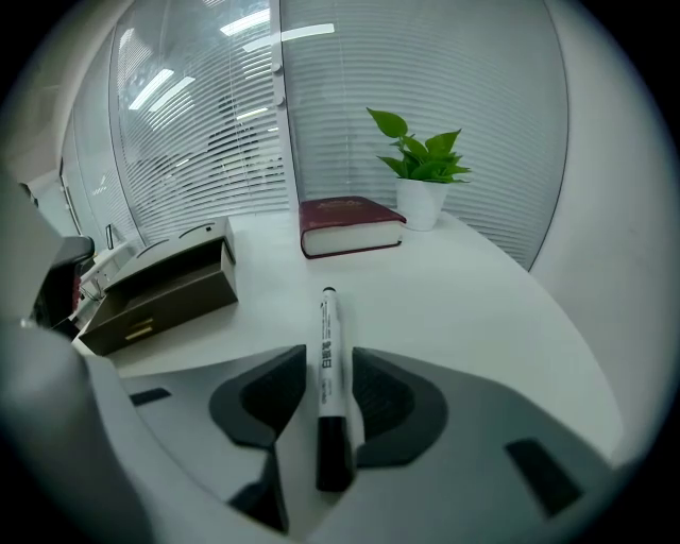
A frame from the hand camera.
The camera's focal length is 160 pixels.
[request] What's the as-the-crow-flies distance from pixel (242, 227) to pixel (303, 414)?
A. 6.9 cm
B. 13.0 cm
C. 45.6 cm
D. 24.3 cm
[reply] C
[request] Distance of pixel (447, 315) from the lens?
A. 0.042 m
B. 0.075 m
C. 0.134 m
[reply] C
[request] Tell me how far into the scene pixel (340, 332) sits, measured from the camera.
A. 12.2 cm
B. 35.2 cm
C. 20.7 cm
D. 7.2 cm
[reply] A
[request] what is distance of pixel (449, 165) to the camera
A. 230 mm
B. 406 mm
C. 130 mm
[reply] A
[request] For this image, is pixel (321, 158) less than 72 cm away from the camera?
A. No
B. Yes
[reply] B
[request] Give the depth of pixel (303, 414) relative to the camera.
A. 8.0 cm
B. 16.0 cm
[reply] A
